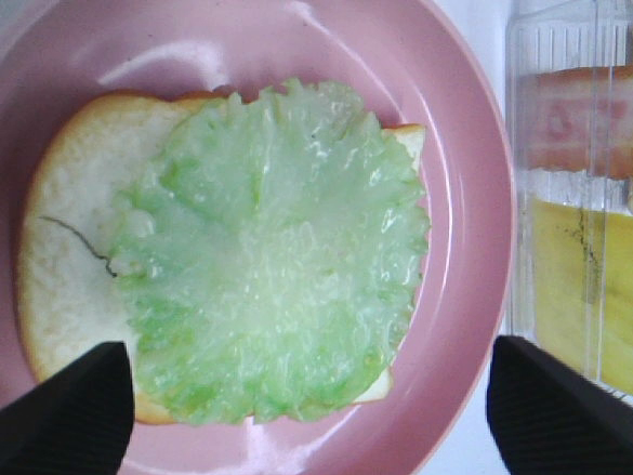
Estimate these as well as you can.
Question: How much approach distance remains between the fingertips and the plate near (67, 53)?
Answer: 4.6 centimeters

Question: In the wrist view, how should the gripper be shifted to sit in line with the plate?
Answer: 6.2 centimeters to the left, 6.7 centimeters up

